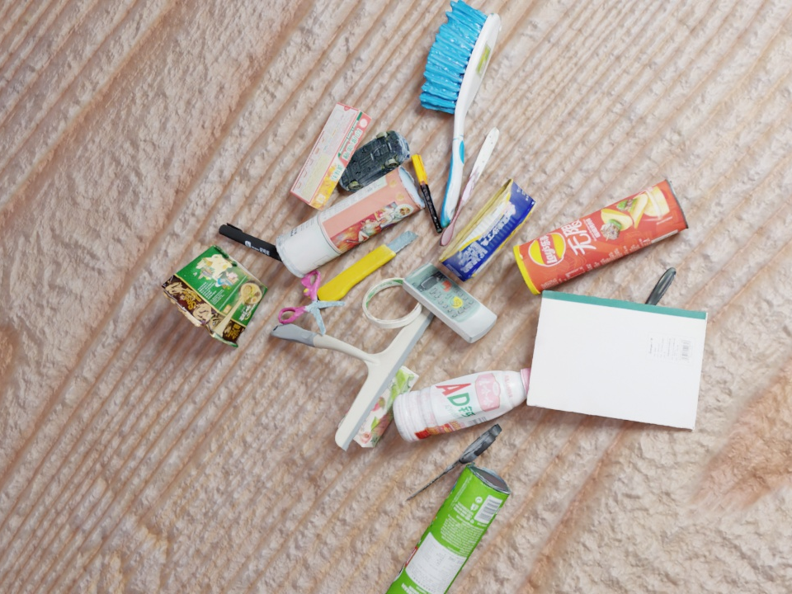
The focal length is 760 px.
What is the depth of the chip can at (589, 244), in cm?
97.3
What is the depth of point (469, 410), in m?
0.97
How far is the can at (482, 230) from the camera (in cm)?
101.7
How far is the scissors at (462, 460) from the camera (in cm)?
100.5
